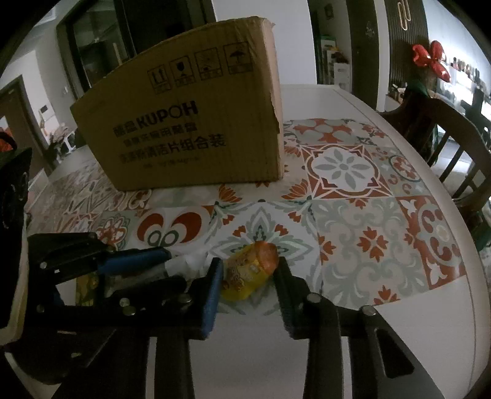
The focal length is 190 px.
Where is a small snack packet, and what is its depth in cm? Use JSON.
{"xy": [250, 272], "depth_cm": 11.0}
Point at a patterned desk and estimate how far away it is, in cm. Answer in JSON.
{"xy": [347, 215], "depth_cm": 14.5}
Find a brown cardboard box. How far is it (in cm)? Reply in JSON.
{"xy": [190, 123], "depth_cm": 14.0}
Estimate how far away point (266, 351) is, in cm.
9.1
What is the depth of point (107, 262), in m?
0.104
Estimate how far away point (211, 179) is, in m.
0.190
